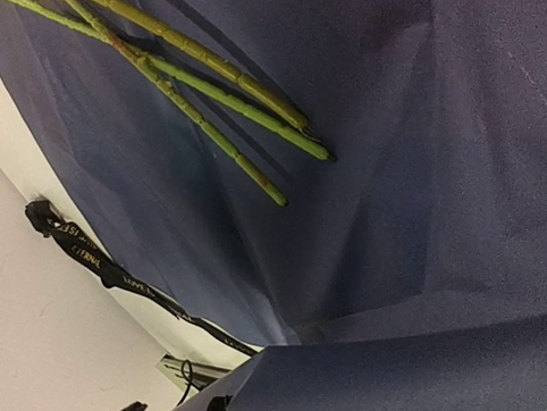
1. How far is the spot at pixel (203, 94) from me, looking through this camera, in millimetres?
The spot at pixel (203, 94) sits about 174 millimetres away.
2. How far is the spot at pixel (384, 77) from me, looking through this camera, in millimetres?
The spot at pixel (384, 77) sits about 123 millimetres away.
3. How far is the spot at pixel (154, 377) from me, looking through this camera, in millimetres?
The spot at pixel (154, 377) sits about 649 millimetres away.
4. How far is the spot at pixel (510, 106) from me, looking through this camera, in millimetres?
The spot at pixel (510, 106) sits about 103 millimetres away.
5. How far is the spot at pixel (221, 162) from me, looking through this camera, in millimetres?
The spot at pixel (221, 162) sits about 203 millimetres away.
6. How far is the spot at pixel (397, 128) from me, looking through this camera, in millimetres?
The spot at pixel (397, 128) sits about 133 millimetres away.
